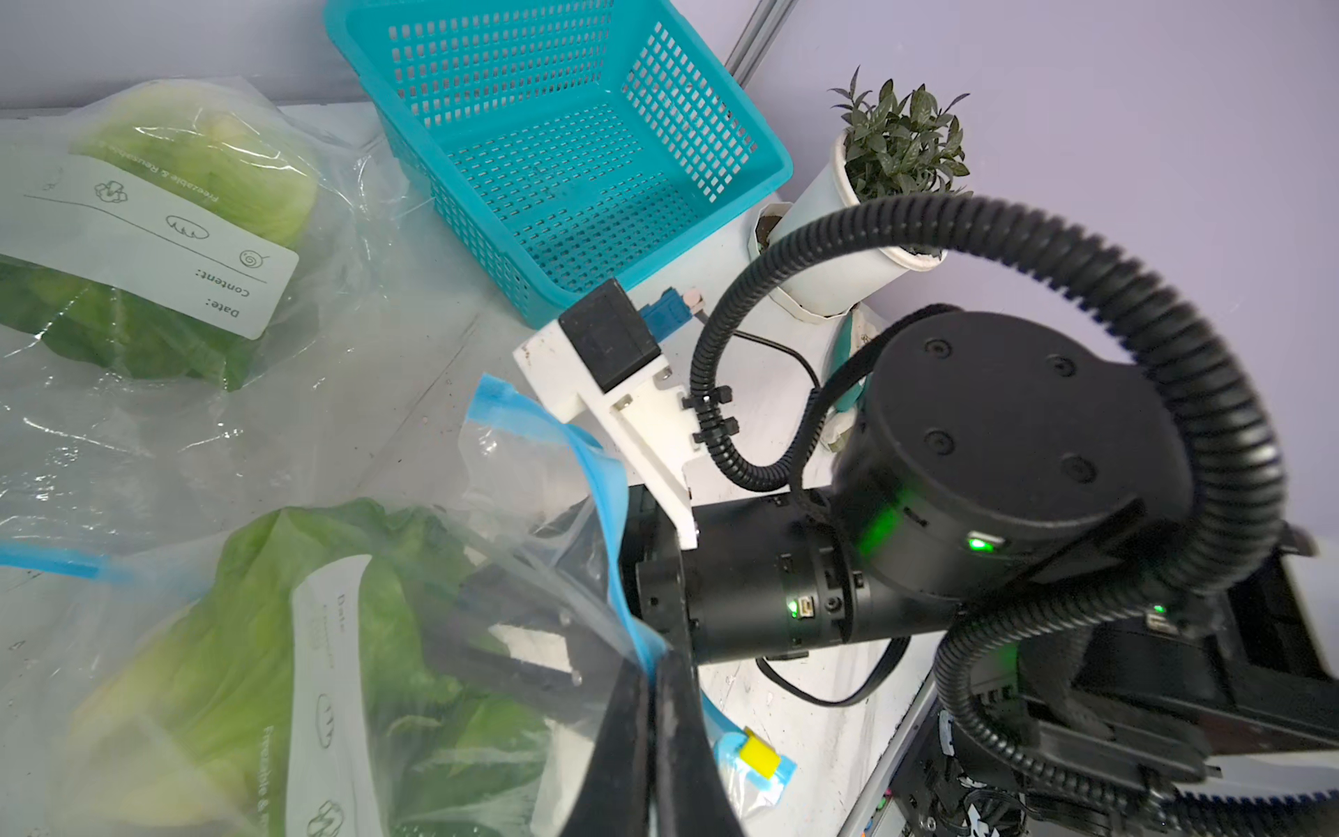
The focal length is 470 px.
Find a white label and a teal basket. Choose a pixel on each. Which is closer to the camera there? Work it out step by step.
White label: pixel (160, 236), depth ≈ 23.1 cm
Teal basket: pixel (583, 141), depth ≈ 51.5 cm
Comparison: 23.1 < 51.5
Answer: white label
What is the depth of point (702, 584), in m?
0.172
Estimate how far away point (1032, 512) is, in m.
0.107
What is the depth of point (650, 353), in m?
0.160
